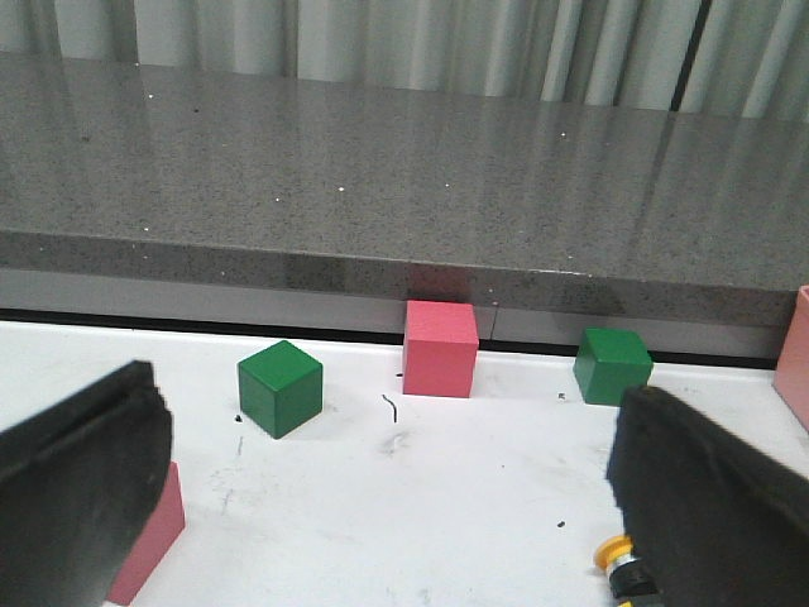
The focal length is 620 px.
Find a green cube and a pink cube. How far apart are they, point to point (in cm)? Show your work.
Green cube: at (279, 378), depth: about 46.8 cm
Pink cube: at (443, 329), depth: about 52.1 cm
Offset across the image: about 13.0 cm
Depth offset = 52.1 - 46.8 = 5.3 cm
Total distance = sqrt(offset across the image^2 + depth offset^2) = sqrt(13.0^2 + 5.3^2) = 14.0 cm
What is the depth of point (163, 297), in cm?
57.7
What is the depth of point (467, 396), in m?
0.538
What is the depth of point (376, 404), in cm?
52.4
